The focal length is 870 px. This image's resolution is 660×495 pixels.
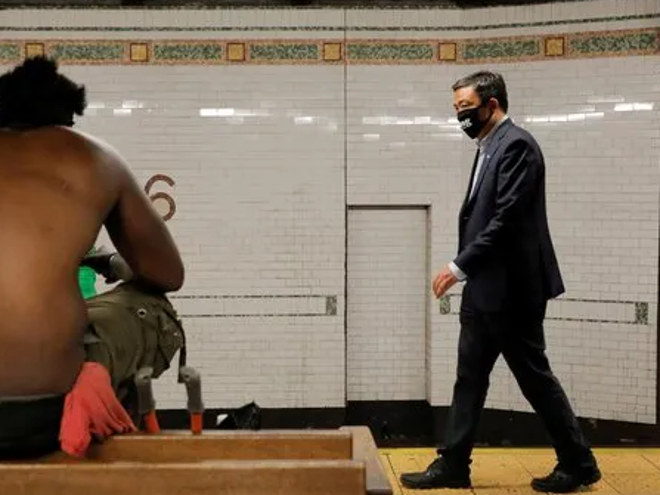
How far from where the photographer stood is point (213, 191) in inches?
272

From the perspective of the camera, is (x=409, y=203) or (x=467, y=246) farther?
(x=409, y=203)

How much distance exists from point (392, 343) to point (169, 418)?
1.95 m

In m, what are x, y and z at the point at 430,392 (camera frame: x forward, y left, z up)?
(7.15, -0.82, -1.18)

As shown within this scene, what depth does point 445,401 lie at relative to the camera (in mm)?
7066

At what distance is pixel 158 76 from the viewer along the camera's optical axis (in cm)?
686

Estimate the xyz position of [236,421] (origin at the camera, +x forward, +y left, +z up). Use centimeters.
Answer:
(434, 47, -87)

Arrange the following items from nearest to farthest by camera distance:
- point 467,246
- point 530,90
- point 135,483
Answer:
point 135,483, point 467,246, point 530,90

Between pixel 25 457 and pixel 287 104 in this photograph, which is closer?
pixel 25 457

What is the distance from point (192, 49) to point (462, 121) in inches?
120

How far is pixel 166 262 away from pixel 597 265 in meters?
4.67

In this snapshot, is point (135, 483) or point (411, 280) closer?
point (135, 483)

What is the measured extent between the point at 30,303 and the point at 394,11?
17.1ft

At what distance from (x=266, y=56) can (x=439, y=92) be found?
1.41 meters

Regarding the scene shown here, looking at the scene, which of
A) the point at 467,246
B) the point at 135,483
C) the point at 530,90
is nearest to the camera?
the point at 135,483

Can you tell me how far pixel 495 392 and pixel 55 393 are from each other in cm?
522

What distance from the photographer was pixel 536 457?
199 inches

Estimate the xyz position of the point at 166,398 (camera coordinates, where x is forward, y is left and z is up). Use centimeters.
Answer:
(706, 134, -123)

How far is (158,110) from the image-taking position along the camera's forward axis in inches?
270

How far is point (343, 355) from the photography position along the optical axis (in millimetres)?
7030

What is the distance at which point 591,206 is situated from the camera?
21.9 feet

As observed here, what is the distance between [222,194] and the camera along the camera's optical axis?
6921 millimetres

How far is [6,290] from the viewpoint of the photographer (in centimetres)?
232
